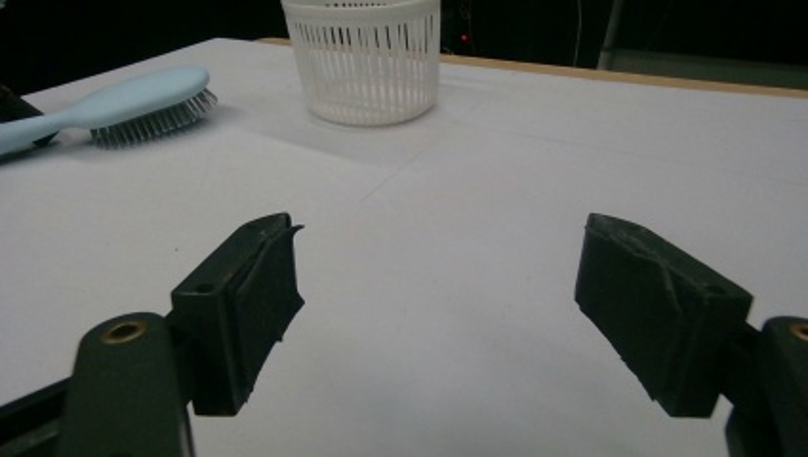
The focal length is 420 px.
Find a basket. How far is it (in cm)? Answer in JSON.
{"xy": [366, 42], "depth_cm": 30.4}
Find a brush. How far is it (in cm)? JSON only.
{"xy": [136, 111], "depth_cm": 33.6}
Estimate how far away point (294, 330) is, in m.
0.185
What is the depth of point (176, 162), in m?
0.324
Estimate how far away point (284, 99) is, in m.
0.420
